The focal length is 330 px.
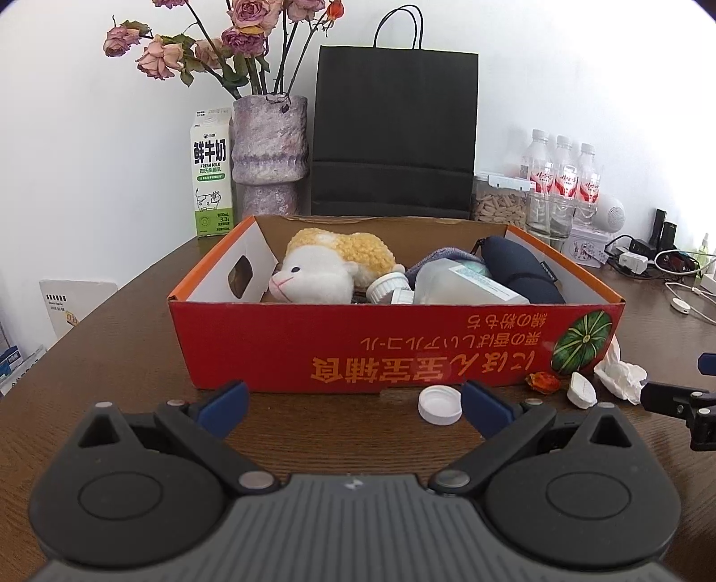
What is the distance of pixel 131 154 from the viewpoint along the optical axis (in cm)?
57.4

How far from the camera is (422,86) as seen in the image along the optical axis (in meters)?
0.423

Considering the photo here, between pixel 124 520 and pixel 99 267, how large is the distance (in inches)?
37.01

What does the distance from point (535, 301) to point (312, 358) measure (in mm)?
174

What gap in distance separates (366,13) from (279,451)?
671mm

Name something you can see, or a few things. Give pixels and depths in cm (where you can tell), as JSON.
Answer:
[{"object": "white bottle cap", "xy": [440, 404], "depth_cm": 19.7}, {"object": "milk carton", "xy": [213, 179], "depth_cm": 51.4}, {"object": "black paper bag", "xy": [394, 134], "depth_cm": 46.0}, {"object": "crumpled tissue", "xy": [620, 374], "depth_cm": 19.0}, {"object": "plush sheep", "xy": [331, 269], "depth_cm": 24.1}, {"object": "clear plastic bottle", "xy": [461, 287]}]

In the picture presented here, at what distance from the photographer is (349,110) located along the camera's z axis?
449mm

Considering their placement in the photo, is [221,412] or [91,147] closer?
[221,412]

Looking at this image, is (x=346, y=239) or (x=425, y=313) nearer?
(x=425, y=313)

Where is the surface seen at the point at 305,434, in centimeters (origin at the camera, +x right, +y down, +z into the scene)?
(-2.9, 7.9, 18.5)

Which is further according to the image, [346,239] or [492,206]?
[492,206]

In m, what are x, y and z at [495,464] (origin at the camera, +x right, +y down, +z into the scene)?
(0.031, 0.036, 0.062)

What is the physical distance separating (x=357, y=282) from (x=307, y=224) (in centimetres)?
12.4

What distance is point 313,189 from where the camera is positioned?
19.82 inches

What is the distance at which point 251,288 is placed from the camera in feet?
1.000

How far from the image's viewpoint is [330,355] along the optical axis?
197 mm

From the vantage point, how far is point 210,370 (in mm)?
202

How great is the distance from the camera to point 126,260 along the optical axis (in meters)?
0.691
